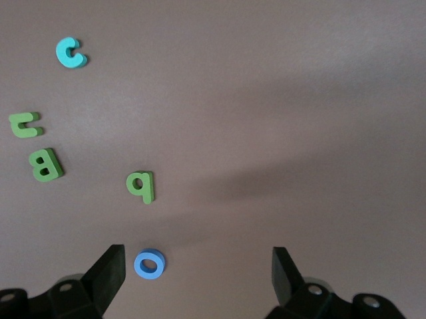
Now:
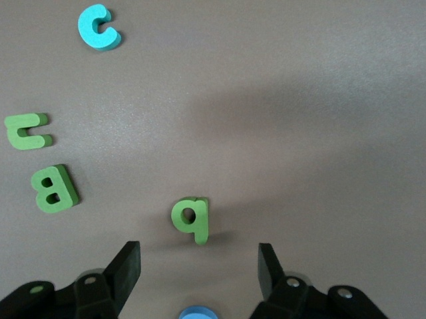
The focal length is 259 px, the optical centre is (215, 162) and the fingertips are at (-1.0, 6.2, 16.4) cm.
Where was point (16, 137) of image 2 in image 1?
[17, 129]
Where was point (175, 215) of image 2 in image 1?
[128, 183]
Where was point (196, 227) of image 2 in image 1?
[144, 191]
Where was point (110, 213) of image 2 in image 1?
[85, 182]
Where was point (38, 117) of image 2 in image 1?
[31, 115]
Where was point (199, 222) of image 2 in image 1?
[145, 188]
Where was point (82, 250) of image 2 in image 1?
[67, 209]
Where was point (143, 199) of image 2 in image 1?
[107, 172]
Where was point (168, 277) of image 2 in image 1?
[126, 226]
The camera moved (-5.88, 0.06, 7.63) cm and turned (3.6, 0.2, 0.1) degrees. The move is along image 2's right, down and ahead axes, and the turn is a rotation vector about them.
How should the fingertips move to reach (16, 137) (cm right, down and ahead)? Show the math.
Same point in image 1: (17, 129)
Lens distortion: small
With the camera's turn undone = (17, 129) rotated by (-3.6, -0.2, -0.1) degrees = (17, 146)
Disparity in y = 146 − 137 = 9 px, too small to triangulate
Estimated depth ≈ 17.1 cm
Right of the camera ≈ -13.3 cm
Down from the camera ≈ -1.6 cm
Offset = (right, down, depth) − fingertips = (-13.3, -1.6, 17.1) − (-1.0, 6.2, 16.4) = (-12.3, -7.8, 0.7) cm
If I closed now, would that point be between the fingertips? no
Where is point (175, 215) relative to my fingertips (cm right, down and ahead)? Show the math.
Same point in image 1: (128, 183)
Lens distortion: small
With the camera's turn undone = (128, 183) rotated by (-3.6, -0.2, -0.1) degrees = (126, 200)
Disparity in x = 126 − 175 = -49 px
Pixels from centre = 126 − 215 = -89 px
Depth = (focal length × move right − pixels from centre × move ahead) ÷ disparity = (259 × (-5.88) − (-89) × 7.63) ÷ (-49) = (-1522.92 − (-679.07)) ÷ (-49) = -843.85 ÷ (-49) = 17.2 cm
Right of the camera = (x − centre x) × depth ÷ focal length = (175 − 215) × 17.2 ÷ 259 = -2.7 cm
Down from the camera = (y − centre y) × depth ÷ focal length = (215 − 162) × 17.2 ÷ 259 = 3.5 cm
Offset = (right, down, depth) − fingertips = (-2.7, 3.5, 17.2) − (-1.0, 6.2, 16.4) = (-1.7, -2.7, 0.8) cm
If I closed now, would that point be between the fingertips? no
